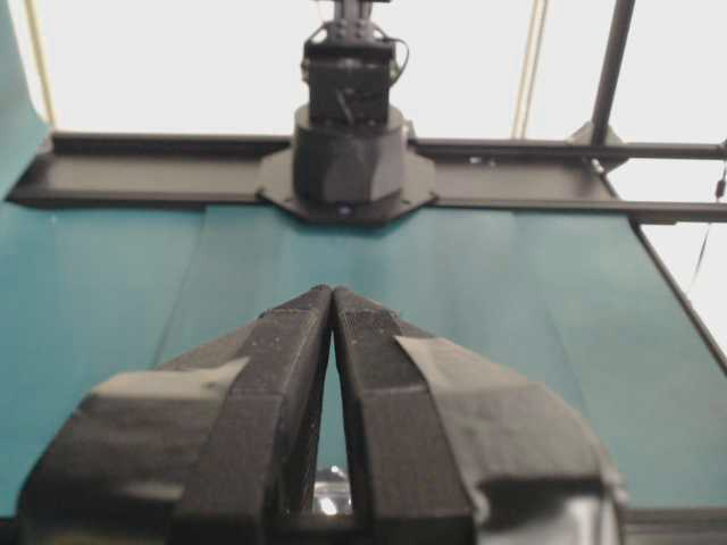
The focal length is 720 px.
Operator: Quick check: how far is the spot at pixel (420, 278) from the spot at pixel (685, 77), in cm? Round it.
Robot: approximately 66 centimeters
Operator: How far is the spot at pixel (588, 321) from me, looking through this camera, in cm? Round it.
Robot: approximately 58 centimeters
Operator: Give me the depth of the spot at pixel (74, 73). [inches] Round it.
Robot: approximately 44 inches
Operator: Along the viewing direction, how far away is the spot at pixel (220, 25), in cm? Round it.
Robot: approximately 107 centimeters
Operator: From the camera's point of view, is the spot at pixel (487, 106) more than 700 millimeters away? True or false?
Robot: true
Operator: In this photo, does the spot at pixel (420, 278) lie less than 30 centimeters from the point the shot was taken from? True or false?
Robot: false
